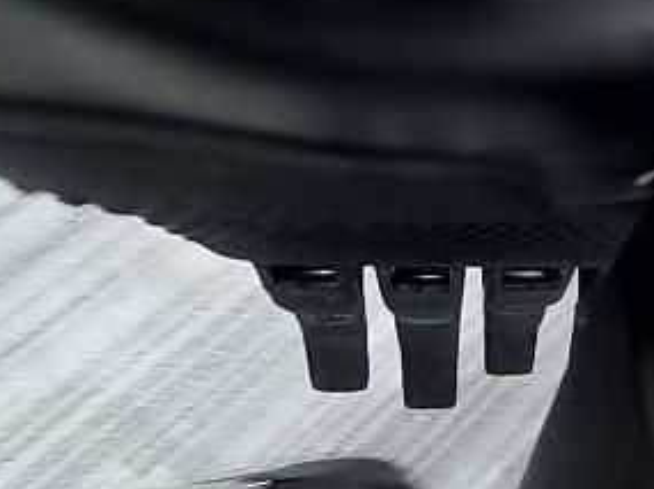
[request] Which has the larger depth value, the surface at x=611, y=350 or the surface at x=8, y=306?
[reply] The surface at x=8, y=306
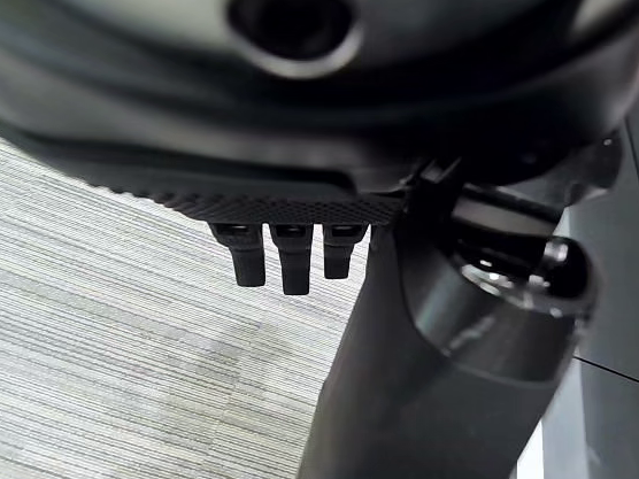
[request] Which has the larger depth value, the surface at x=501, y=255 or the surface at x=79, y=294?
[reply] The surface at x=79, y=294
